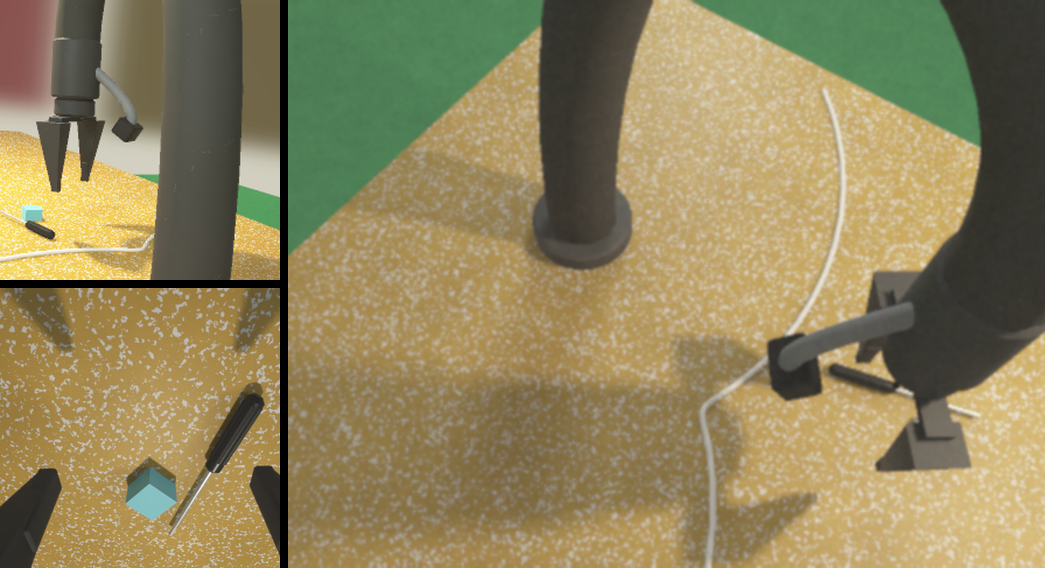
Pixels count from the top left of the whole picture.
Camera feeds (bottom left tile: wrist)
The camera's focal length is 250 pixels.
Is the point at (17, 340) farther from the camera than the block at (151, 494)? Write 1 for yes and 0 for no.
0
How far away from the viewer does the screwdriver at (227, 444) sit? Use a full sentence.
Seen from the camera, the screwdriver at (227, 444) lies at a depth of 5.8in.
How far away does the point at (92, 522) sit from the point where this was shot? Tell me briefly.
The depth of the point at (92, 522) is 8.2in.
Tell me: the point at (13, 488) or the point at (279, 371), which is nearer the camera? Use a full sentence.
Depth-wise, of the point at (13, 488) and the point at (279, 371), the nearer is the point at (279, 371).
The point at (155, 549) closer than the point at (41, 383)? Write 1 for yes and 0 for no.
0
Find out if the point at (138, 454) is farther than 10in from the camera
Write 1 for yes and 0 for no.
0
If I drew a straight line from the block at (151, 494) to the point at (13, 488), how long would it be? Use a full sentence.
The 3D distance between the block at (151, 494) and the point at (13, 488) comes to 4.2in.
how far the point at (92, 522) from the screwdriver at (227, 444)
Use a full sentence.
The straight-line distance between the point at (92, 522) and the screwdriver at (227, 444) is 5.0in.
